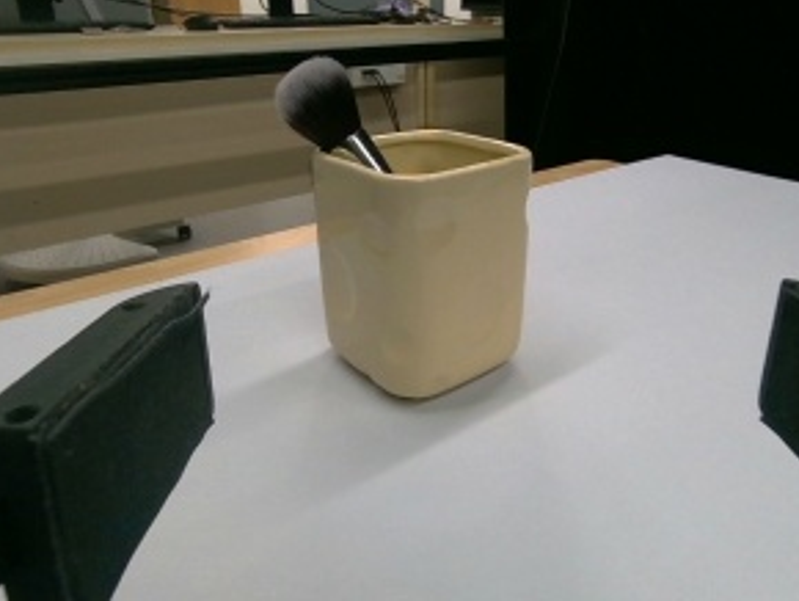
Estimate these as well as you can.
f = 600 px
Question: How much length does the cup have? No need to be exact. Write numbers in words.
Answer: Five inches.

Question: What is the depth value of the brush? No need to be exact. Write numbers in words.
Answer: Ten inches.

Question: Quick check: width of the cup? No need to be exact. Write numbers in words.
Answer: Four inches.

